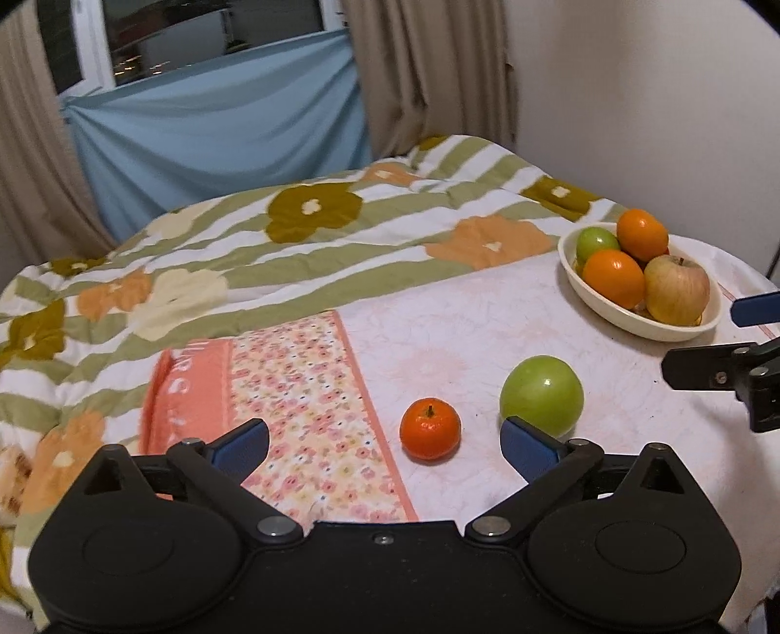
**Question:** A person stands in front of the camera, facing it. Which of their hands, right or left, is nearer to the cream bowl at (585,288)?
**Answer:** left

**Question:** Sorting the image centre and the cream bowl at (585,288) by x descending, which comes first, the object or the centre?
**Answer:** the object

